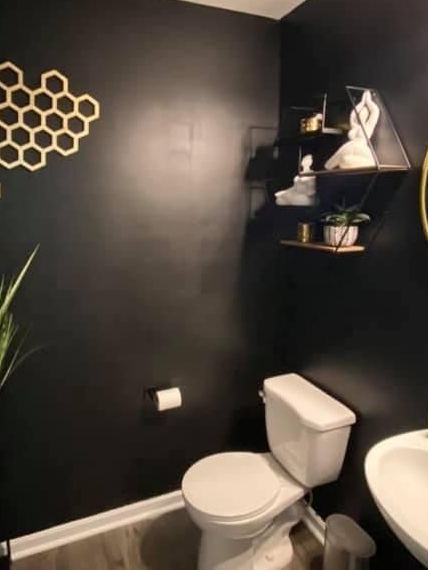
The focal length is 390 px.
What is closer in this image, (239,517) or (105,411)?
(239,517)

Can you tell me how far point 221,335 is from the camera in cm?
204

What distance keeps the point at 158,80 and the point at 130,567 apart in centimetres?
212

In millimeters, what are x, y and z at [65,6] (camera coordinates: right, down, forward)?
(-588, -1102, 1449)

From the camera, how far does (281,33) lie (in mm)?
1856

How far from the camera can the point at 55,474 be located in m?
1.83

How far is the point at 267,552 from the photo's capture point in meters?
1.79

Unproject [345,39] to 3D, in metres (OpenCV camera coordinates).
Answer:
(0.52, -0.99, 1.54)

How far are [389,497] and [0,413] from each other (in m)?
1.46

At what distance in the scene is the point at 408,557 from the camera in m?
1.53

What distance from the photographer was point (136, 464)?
2.00 meters

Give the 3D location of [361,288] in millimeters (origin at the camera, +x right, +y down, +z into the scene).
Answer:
(580, 5, 1612)

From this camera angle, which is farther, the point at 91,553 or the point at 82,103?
the point at 91,553

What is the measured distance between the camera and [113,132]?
162 centimetres

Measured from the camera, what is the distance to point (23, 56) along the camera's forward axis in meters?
1.43

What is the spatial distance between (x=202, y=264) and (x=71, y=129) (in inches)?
33.1

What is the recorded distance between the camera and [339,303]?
173 cm

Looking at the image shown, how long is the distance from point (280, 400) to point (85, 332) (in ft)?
3.01

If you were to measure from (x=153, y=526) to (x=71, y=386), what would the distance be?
84 centimetres

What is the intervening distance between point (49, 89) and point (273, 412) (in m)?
1.68
